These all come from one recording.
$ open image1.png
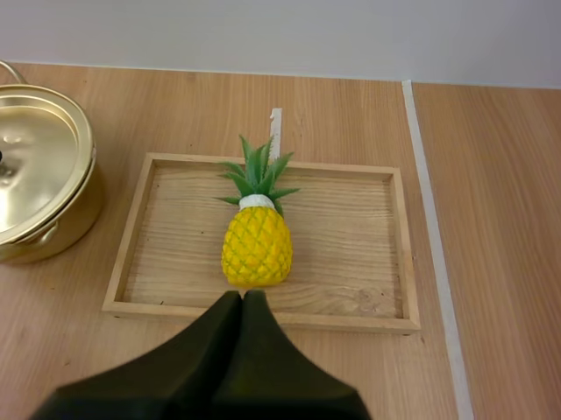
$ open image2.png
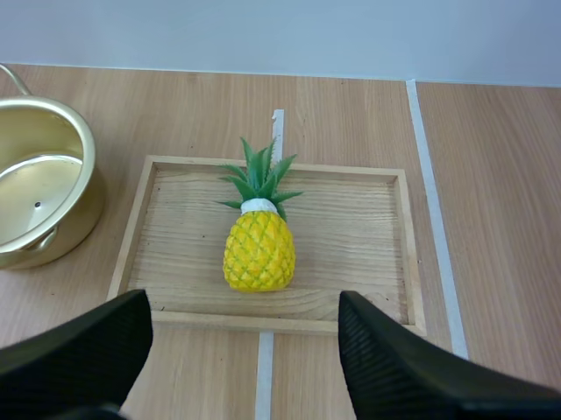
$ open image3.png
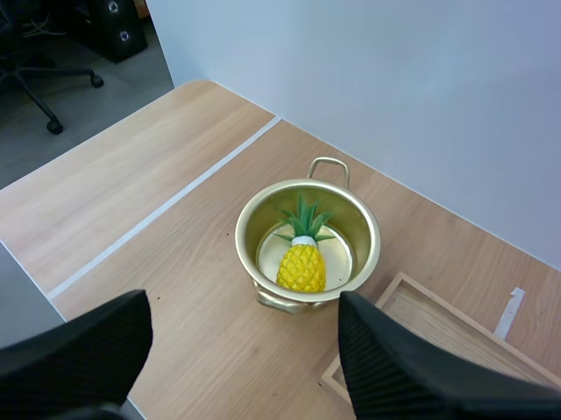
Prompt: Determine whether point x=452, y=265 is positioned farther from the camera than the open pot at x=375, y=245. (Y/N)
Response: Y

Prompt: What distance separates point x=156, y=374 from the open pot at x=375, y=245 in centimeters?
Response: 27.9 centimetres

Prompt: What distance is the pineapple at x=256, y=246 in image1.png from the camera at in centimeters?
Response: 25.9 centimetres

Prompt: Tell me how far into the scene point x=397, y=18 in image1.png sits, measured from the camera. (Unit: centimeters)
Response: 36.3 centimetres

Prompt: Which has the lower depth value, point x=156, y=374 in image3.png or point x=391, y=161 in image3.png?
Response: Point x=156, y=374 in image3.png

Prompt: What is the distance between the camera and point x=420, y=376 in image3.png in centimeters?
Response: 6.2 centimetres

